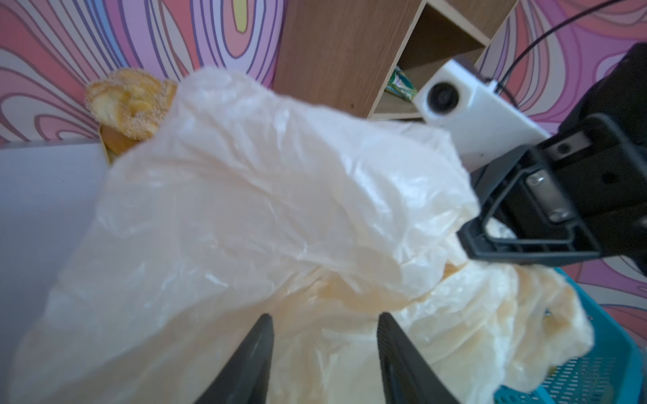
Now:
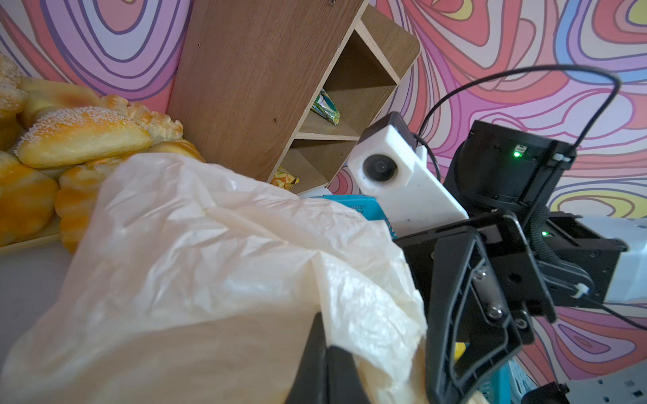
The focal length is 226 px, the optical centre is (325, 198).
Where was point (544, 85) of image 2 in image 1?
out of view
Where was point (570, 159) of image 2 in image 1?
moved
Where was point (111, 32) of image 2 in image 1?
[232, 57]
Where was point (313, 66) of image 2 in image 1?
[386, 48]
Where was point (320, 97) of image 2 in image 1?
[396, 77]
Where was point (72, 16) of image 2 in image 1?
[212, 53]
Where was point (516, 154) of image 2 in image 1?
moved
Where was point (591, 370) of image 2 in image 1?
out of view
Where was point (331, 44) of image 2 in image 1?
[403, 23]
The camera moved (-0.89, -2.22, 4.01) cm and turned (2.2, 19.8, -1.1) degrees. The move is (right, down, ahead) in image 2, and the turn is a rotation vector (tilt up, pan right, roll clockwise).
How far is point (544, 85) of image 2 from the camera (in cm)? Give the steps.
In image 1: out of view, so can't triangulate
Estimated depth ≈ 47.0 cm
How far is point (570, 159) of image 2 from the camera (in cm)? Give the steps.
In image 1: it moved, so can't triangulate
Estimated depth ≈ 16.9 cm
